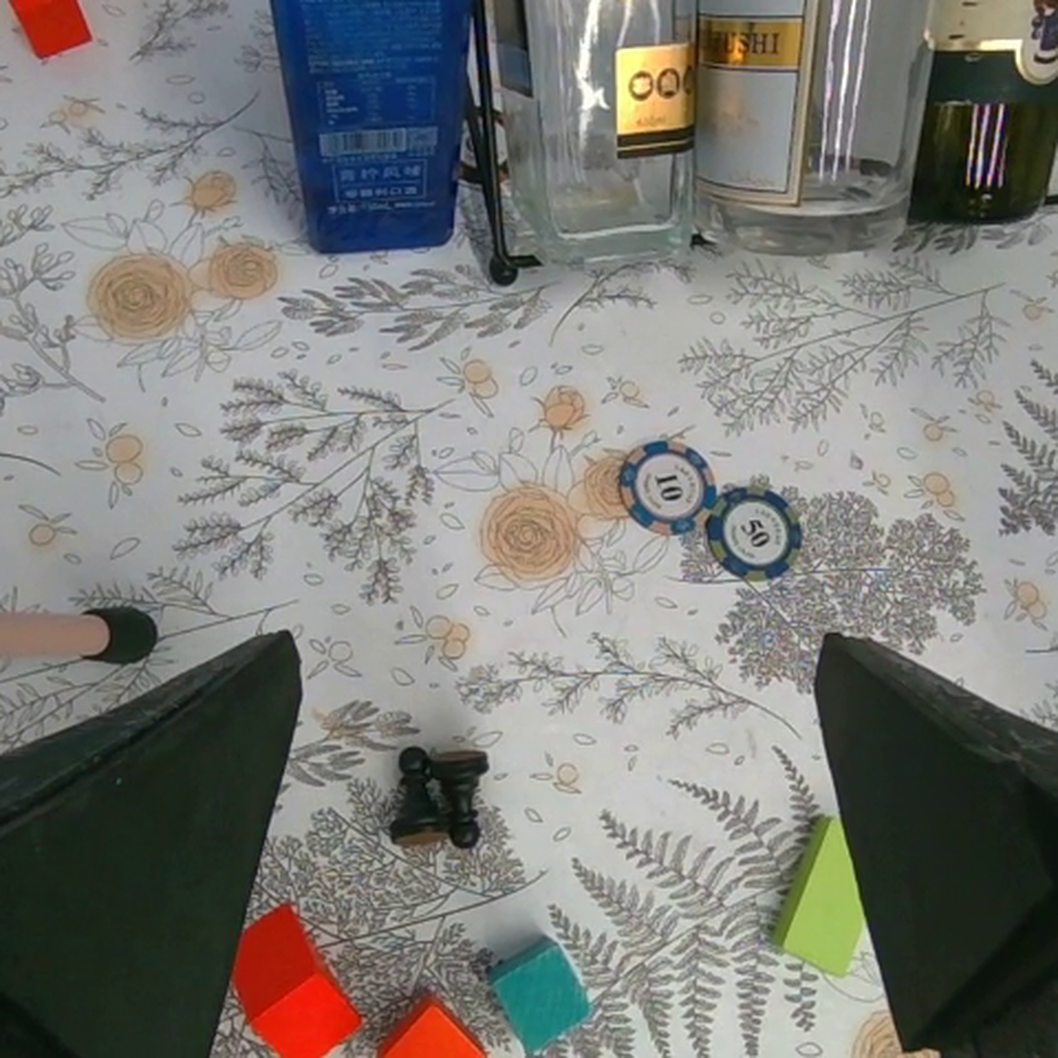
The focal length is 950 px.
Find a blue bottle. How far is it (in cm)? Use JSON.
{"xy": [373, 54], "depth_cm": 29.3}
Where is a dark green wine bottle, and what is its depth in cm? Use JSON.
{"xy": [995, 56], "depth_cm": 36.0}
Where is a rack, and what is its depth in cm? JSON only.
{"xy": [508, 263], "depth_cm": 38.7}
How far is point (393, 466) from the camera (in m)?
0.37
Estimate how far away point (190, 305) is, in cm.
37.8
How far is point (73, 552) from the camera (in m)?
0.34
